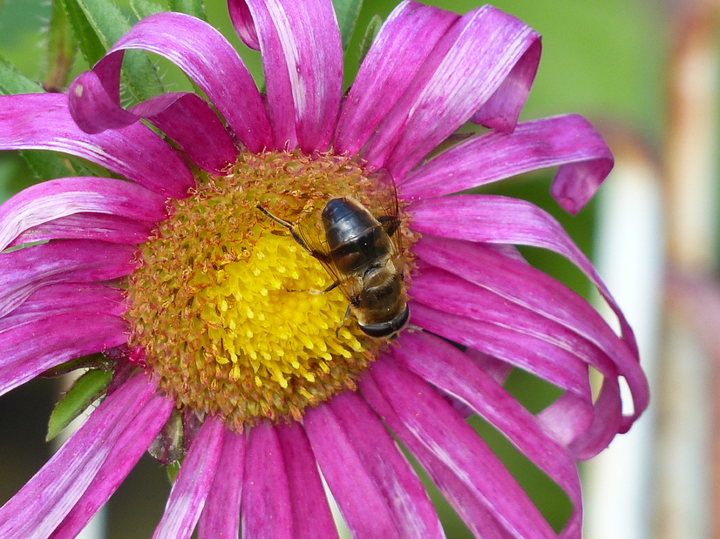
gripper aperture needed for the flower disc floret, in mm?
26

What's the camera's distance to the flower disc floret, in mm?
114

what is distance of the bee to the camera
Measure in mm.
118

